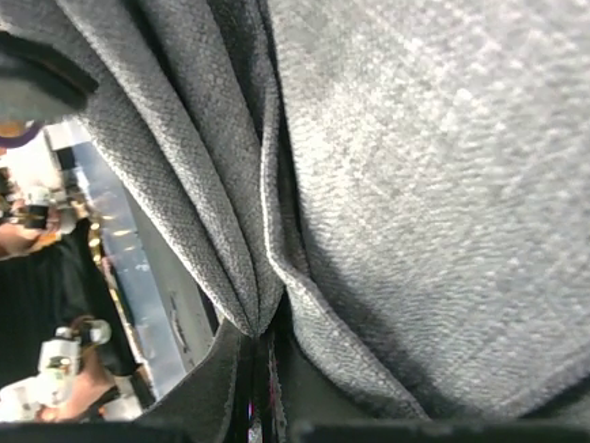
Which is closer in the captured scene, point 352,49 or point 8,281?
point 352,49

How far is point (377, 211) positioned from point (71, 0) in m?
0.064

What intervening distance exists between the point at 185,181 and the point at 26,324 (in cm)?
101.5

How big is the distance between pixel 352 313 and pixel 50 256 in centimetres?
107.4

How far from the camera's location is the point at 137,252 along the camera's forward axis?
0.399 metres

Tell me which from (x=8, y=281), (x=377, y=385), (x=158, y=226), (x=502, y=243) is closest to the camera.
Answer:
(x=502, y=243)

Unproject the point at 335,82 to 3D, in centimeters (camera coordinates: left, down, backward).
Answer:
(-0.6, -2.0, -7.7)

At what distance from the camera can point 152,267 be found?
1.132 ft

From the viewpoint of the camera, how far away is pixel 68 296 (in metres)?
1.052

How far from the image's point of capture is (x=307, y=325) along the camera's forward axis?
99mm

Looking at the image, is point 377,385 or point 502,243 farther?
point 377,385

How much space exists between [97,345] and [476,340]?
1.110 metres

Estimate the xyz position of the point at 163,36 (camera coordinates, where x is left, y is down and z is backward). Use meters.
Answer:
(0.024, -0.034, -0.098)

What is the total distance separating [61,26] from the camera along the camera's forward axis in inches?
3.68

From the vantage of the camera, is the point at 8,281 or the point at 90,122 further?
the point at 8,281

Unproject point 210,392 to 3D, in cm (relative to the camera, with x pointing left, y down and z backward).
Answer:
(1.4, 2.9, -8.8)

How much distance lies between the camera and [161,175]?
104 millimetres

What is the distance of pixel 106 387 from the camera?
3.455 feet

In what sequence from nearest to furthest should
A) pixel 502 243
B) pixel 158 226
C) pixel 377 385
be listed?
1. pixel 502 243
2. pixel 377 385
3. pixel 158 226

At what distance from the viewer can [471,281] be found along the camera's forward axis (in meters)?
0.067

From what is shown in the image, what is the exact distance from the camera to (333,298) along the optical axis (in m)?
0.093

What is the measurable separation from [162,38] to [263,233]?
1.63 inches

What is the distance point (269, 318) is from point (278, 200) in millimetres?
31
